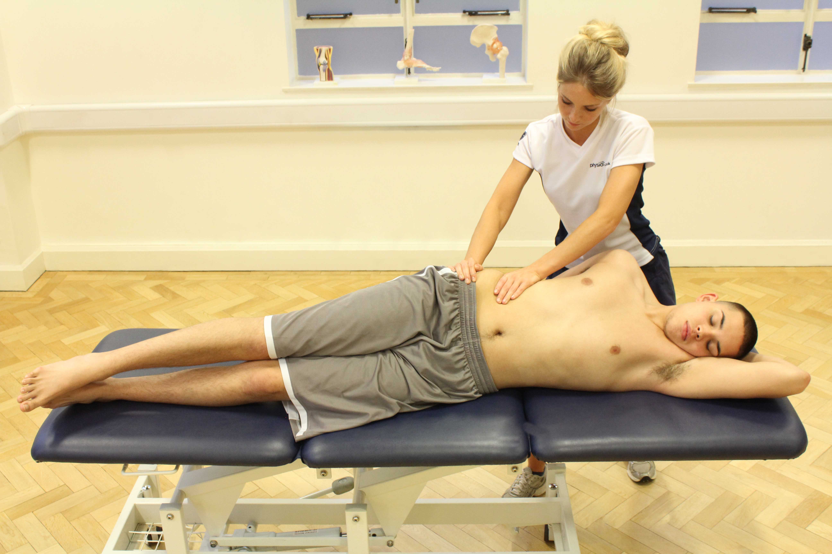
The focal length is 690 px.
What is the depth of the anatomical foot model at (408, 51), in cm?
327.9
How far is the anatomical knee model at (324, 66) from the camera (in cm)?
329.1
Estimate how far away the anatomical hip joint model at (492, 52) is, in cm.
319.1
